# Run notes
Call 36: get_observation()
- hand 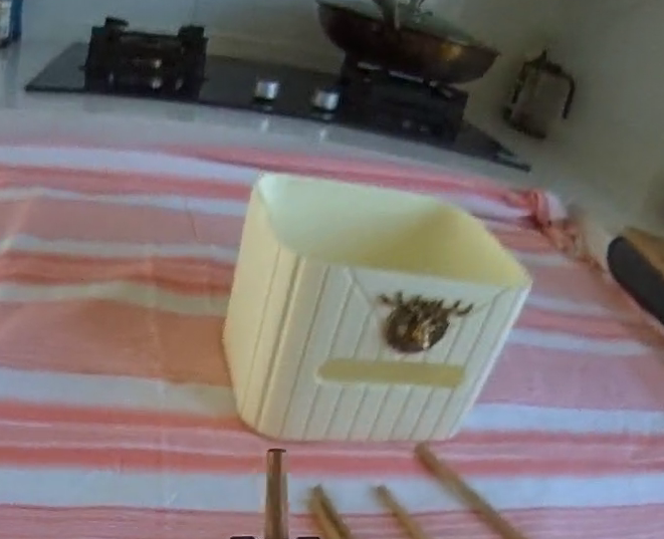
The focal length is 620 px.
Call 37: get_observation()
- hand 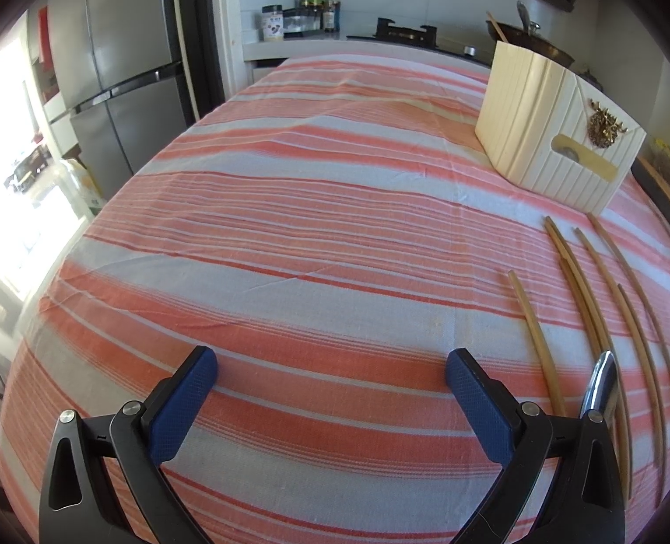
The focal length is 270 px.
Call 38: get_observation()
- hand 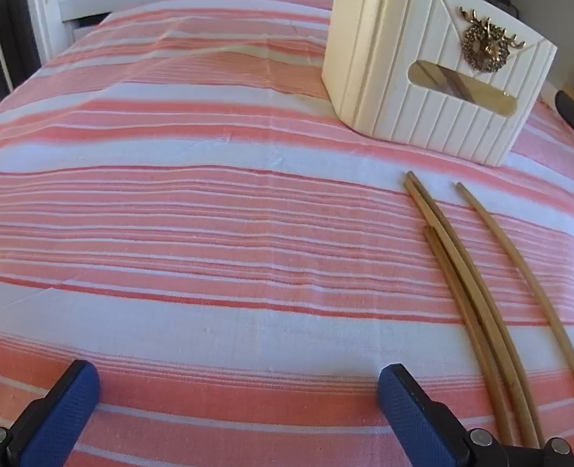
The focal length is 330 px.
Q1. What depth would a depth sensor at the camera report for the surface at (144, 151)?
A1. 7.1 in

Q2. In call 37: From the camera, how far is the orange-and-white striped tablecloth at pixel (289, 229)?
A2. 6.0 in

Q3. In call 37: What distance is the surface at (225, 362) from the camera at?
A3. 4.2 in

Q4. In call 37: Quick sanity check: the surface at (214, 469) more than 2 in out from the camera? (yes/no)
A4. Yes

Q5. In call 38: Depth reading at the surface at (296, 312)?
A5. 5.0 in

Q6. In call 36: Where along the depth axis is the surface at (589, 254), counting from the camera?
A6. 32.5 in

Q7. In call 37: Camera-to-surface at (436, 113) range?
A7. 10.8 in

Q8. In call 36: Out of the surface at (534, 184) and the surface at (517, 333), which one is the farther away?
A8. The surface at (534, 184)

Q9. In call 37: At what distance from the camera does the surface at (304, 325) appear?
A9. 4.6 in

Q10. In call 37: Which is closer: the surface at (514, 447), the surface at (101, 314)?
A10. The surface at (514, 447)

